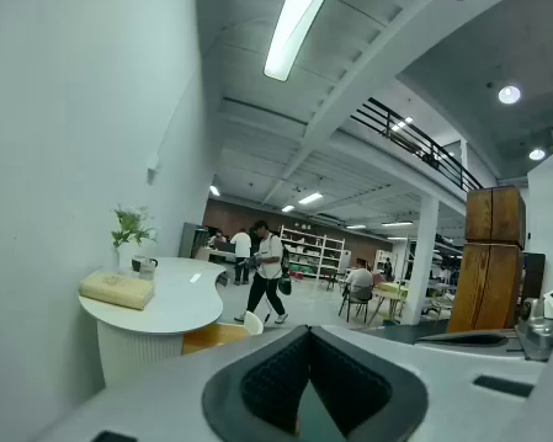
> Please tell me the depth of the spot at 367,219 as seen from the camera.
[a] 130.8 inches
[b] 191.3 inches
b
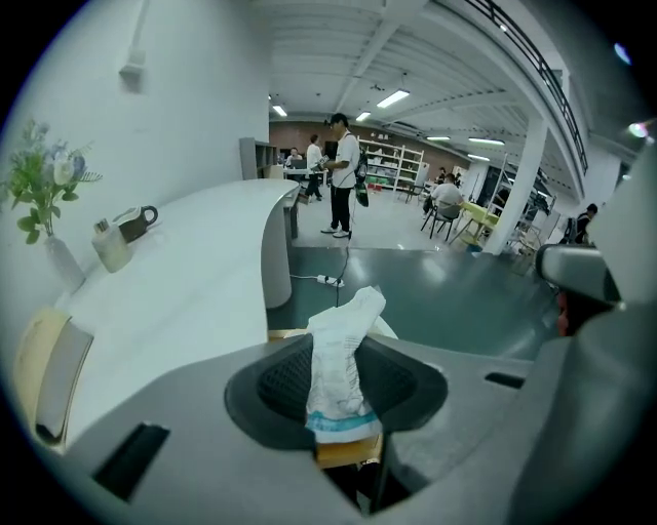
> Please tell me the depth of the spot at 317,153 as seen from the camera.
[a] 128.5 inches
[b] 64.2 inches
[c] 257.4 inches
a
